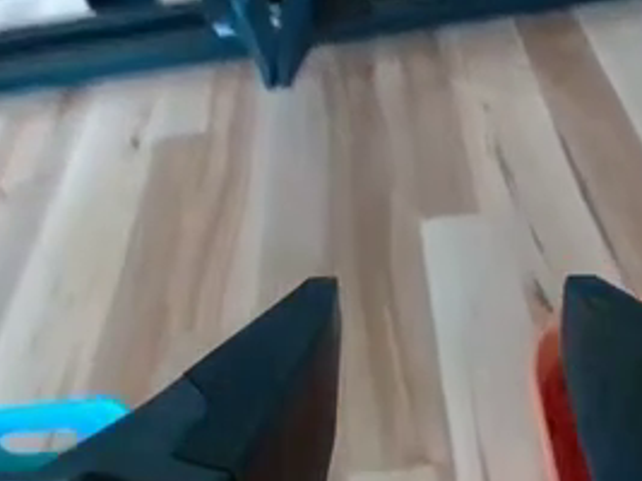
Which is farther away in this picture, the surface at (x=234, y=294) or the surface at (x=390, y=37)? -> surface at (x=390, y=37)
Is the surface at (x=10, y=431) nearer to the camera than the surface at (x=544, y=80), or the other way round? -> surface at (x=10, y=431)
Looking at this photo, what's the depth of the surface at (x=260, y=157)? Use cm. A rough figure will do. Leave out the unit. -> 49
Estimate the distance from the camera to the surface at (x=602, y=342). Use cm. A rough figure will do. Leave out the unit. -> 9
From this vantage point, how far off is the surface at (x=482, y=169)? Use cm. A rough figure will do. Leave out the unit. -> 44
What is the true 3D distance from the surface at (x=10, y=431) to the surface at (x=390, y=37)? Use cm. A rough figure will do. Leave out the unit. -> 37
